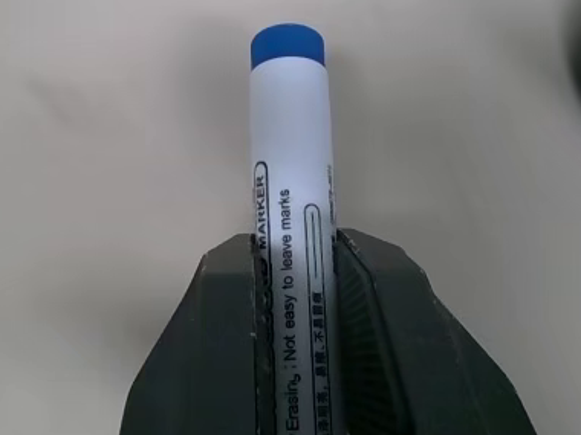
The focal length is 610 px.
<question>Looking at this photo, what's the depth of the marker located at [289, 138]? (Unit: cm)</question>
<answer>9.8 cm</answer>
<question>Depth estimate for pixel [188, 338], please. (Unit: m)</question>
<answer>0.069 m</answer>
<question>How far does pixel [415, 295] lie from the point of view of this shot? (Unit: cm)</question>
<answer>7.4 cm</answer>
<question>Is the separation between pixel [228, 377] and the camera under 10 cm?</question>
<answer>yes</answer>
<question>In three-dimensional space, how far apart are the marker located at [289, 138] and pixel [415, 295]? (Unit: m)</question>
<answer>0.036 m</answer>
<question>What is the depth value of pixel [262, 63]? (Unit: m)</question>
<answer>0.103 m</answer>
